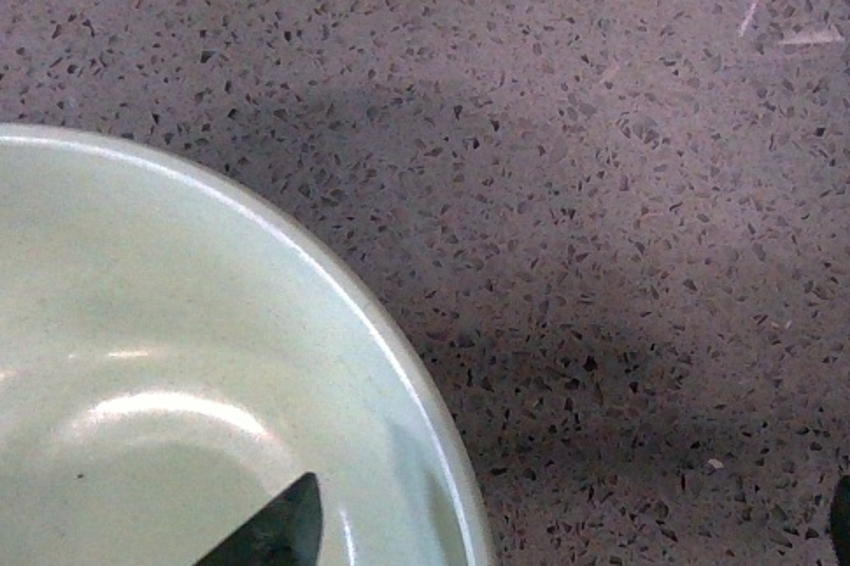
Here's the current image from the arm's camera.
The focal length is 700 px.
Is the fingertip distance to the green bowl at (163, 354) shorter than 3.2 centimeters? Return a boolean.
false
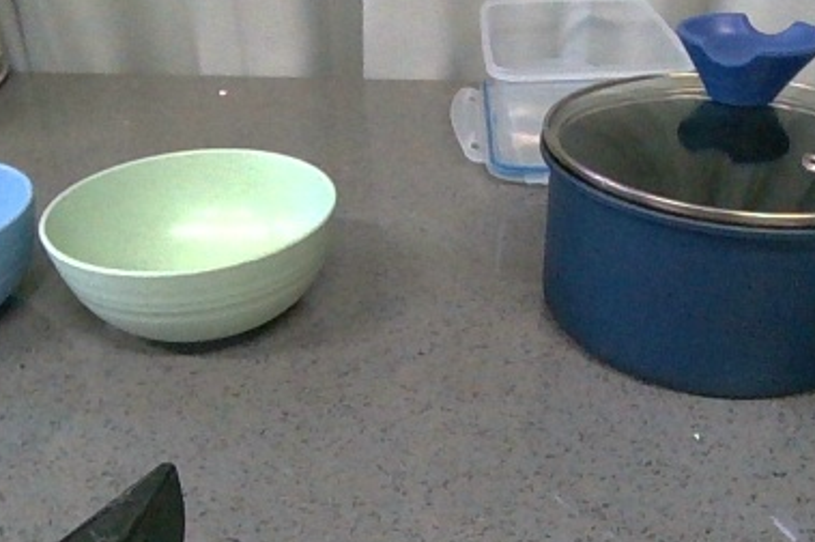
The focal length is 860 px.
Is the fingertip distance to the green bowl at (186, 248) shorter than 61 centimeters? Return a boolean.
true
